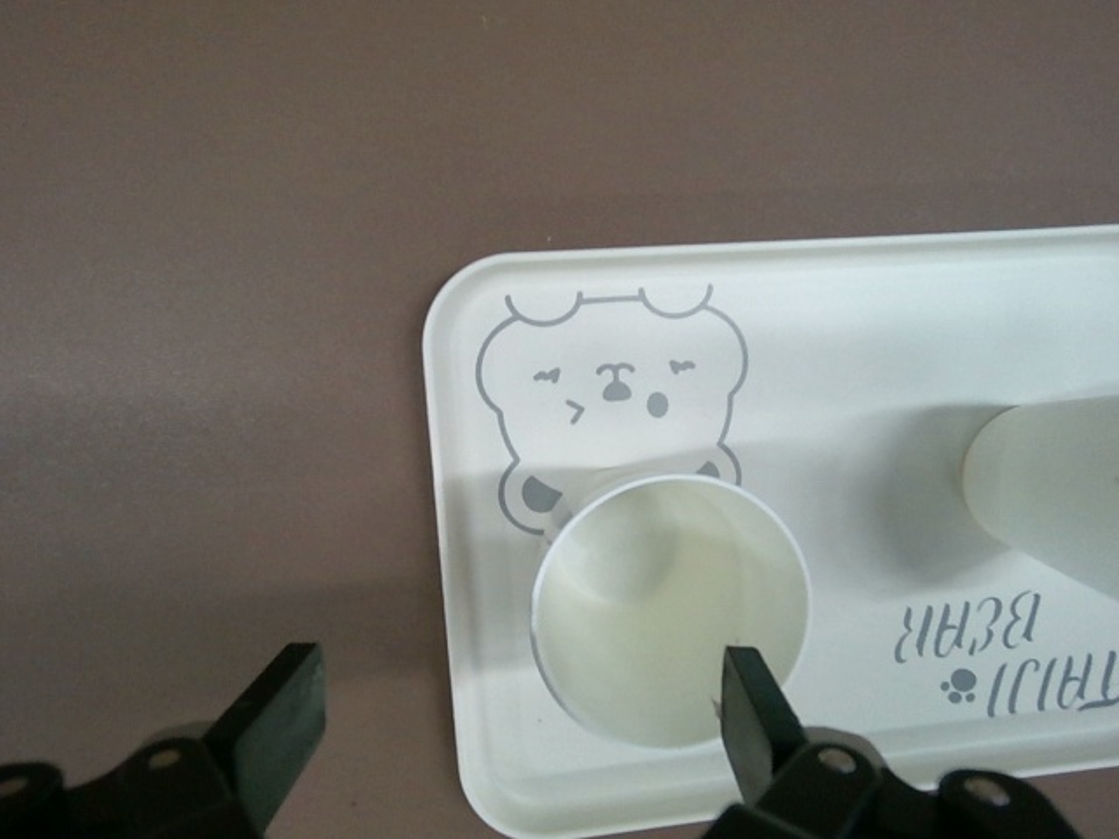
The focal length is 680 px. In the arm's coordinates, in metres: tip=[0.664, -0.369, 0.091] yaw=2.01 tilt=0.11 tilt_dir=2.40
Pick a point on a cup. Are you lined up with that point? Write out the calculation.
Cup: pixel (670, 568)
Spot straight below the gripper: (512, 580)
Error right in the picture ~ 0.062 m
Error up in the picture ~ 0.002 m
Picture right, in the arm's axes = (cos(yaw), sin(yaw)) = (cos(2.01), sin(2.01)) = (-0.425, 0.905)
Picture up, in the arm's axes = (-sin(yaw), cos(yaw)) = (-0.905, -0.425)
Move = error right * picture right + error up * picture up = 0.062 * (-0.425, 0.905) + 0.002 * (-0.905, -0.425) = (-0.028, 0.055) m
Goal = tip + move = (0.664, -0.369) + (-0.028, 0.055) = (0.636, -0.314) m
Distance to move = sqrt((-0.028)**2 + 0.055**2) = 0.062 m
Lined up (within 0.02 m)? 0.062 >= 0.02, so no
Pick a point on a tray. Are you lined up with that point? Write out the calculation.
Tray: pixel (852, 362)
Spot straight below the gripper: (512, 580)
Error right in the picture ~ 0.135 m
Error up in the picture ~ 0.081 m
Picture right, in the arm's axes = (cos(yaw), sin(yaw)) = (cos(2.01), sin(2.01)) = (-0.425, 0.905)
Picture up, in the arm's axes = (-sin(yaw), cos(yaw)) = (-0.905, -0.425)
Move = error right * picture right + error up * picture up = 0.135 * (-0.425, 0.905) + 0.081 * (-0.905, -0.425) = (-0.131, 0.088) m
Goal = tip + move = (0.664, -0.369) + (-0.131, 0.088) = (0.533, -0.281) m
Distance to move = sqrt((-0.131)**2 + 0.088**2) = 0.158 m
Lined up (within 0.02 m)? 0.158 >= 0.02, so no
